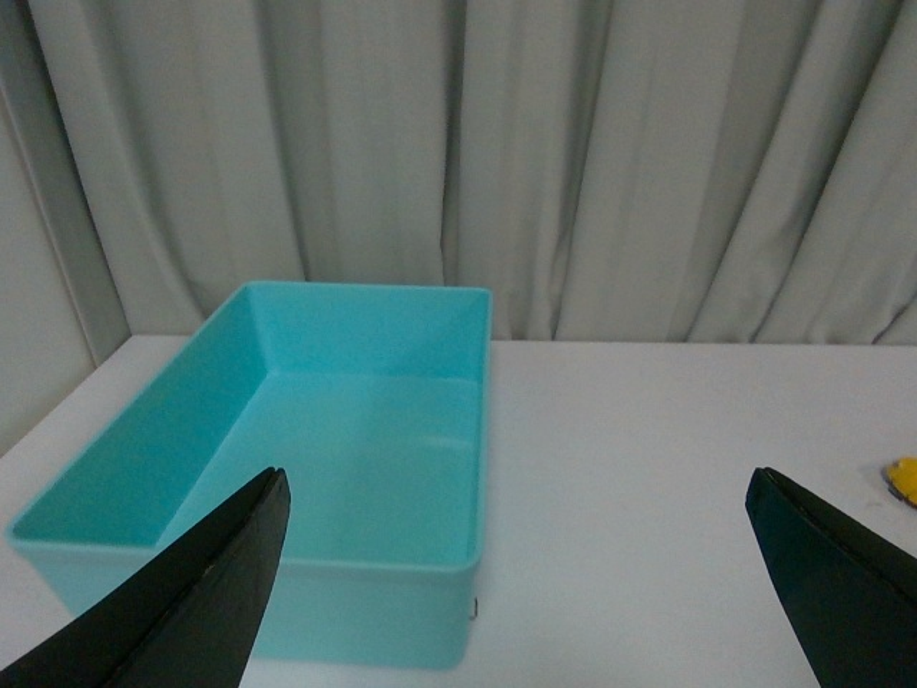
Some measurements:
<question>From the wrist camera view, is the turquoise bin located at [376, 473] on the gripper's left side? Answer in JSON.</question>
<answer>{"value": true}</answer>
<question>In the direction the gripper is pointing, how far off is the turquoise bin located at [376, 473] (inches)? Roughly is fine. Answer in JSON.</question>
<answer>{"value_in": 11}</answer>
